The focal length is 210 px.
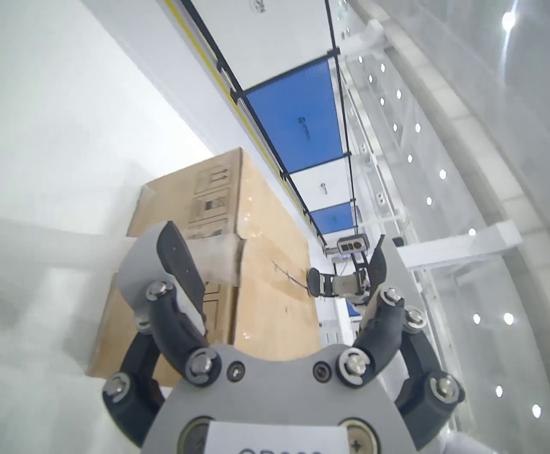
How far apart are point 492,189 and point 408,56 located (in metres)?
4.253

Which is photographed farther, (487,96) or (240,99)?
(487,96)

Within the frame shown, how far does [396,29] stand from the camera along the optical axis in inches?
216.76

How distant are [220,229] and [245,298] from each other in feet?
0.222

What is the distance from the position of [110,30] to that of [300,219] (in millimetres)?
3344

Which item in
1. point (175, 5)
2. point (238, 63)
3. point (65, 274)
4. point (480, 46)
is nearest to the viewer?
point (65, 274)

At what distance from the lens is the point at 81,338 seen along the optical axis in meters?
0.186

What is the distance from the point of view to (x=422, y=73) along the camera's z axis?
5138 mm

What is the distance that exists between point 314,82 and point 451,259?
4754 millimetres

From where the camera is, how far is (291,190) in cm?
362.0

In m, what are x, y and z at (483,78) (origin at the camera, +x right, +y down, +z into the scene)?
(4.512, -3.299, 4.007)

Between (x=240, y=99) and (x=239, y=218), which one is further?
(x=240, y=99)

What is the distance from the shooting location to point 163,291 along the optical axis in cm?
7.9

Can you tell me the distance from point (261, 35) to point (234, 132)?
856mm

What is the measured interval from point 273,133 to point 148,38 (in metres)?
1.631

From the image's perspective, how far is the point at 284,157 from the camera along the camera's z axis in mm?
2988

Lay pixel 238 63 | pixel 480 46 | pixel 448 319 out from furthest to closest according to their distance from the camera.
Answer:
pixel 448 319 > pixel 480 46 > pixel 238 63

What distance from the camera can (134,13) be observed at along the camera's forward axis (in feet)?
3.564

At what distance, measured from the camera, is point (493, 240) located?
3862mm

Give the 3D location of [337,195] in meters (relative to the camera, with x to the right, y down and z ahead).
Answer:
(1.052, -0.574, 3.757)

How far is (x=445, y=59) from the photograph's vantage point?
4689 millimetres

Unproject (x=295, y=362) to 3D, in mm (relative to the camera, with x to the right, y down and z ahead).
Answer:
(5, 42, 62)

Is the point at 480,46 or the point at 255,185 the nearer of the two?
the point at 255,185
